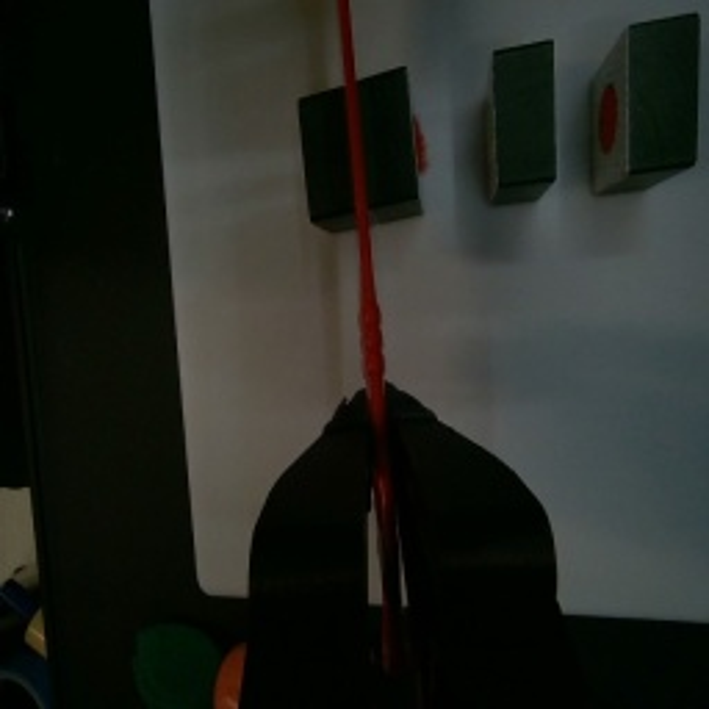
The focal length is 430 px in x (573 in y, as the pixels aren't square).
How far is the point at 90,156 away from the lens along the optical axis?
0.241 m

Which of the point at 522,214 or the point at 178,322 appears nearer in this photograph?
the point at 522,214

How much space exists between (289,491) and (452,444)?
37 millimetres

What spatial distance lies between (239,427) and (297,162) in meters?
0.107

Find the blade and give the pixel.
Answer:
(358, 167)

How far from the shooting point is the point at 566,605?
0.197 meters

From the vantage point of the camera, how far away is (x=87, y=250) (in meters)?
0.246

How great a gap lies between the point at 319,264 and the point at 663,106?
0.465ft

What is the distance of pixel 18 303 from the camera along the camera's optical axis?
26.0 cm

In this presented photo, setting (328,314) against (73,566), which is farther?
(73,566)

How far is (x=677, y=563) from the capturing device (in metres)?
0.185

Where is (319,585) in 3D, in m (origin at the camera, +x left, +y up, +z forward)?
(0.006, -0.028, 0.070)

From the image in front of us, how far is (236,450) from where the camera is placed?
231 millimetres

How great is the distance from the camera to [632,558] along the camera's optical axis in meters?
0.189

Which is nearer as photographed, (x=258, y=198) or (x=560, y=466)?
(x=560, y=466)

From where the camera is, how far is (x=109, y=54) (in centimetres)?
23.4

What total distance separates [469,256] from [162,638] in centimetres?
23.0

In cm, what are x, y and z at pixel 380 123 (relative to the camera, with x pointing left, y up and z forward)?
(-0.9, 6.5, 16.1)
